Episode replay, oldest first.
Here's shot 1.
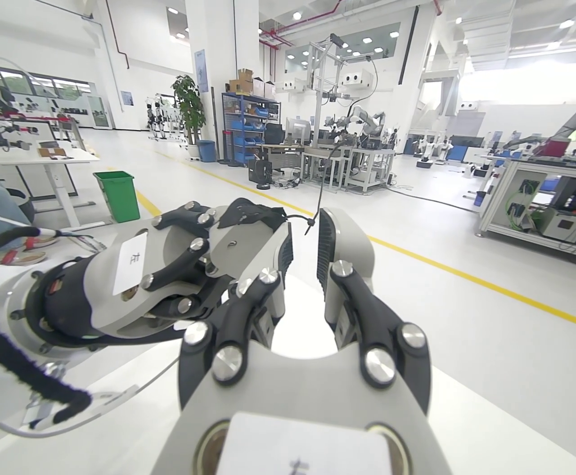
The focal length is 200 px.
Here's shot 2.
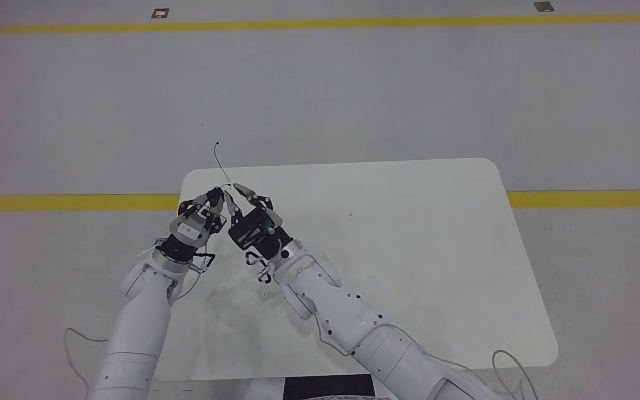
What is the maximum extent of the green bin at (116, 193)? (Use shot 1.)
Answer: Approx. 0.51 metres
